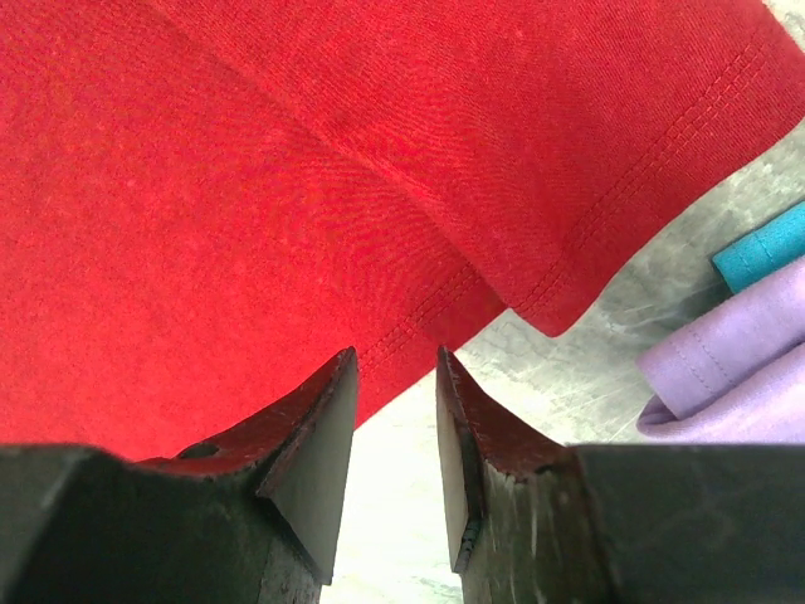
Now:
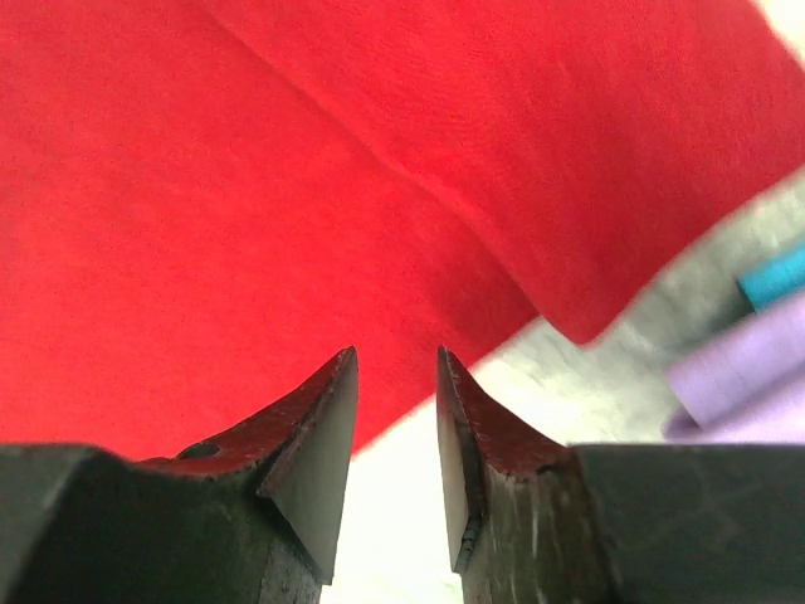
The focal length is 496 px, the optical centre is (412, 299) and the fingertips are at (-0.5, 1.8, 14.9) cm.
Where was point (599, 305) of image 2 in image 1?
[568, 291]
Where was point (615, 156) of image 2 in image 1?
[581, 134]
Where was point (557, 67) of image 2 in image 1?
[516, 36]
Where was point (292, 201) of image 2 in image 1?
[227, 188]
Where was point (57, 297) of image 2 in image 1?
out of view
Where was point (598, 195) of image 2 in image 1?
[563, 176]
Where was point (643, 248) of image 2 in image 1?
[614, 231]
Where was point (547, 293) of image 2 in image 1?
[512, 281]
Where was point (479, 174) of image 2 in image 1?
[431, 153]
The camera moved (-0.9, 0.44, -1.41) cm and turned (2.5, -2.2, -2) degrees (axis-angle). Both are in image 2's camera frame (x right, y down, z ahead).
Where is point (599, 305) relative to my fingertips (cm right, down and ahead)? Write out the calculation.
Match in image 1: (568, 291)
Lens distortion: small
With the camera's turn undone = (568, 291) rotated by (-2.5, 2.2, 2) degrees = (589, 319)
Shift in y = 319 - 305 = 14 px
Pixels from centre = 319 - 299 = 20 px
Depth = (focal length * move down - pixels from centre * move ahead) / shift = (496 * 0.44 - 20 * (-1.41)) / 14 = (218.24 - (-28.2)) / 14 = 246.44 / 14 = 17.6 cm
Right of the camera = (x - centre x) * depth / focal length = (599 - 412) * 17.6 / 496 = 6.6 cm
Down from the camera = (y - centre y) * depth / focal length = (305 - 299) * 17.6 / 496 = 0.2 cm
Offset = (right, down, depth) - fingertips = (6.6, 0.2, 17.6) - (-0.5, 1.8, 14.9) = (7.1, -1.6, 2.7) cm
Between the fingers? no
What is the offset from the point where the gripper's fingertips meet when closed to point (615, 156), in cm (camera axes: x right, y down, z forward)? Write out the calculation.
Match in image 1: (581, 134)
Lens distortion: small, but the point shifts too little to triangulate reliably
Depth ≈ 15.6 cm
Right of the camera = (x - centre x) * depth / focal length = (615 - 412) * 15.6 / 496 = 6.4 cm
Down from the camera = (y - centre y) * depth / focal length = (156 - 299) * 15.6 / 496 = -4.5 cm
Offset = (right, down, depth) - fingertips = (6.4, -4.5, 15.6) - (-0.5, 1.8, 14.9) = (6.9, -6.3, 0.7) cm
Between the fingers? no
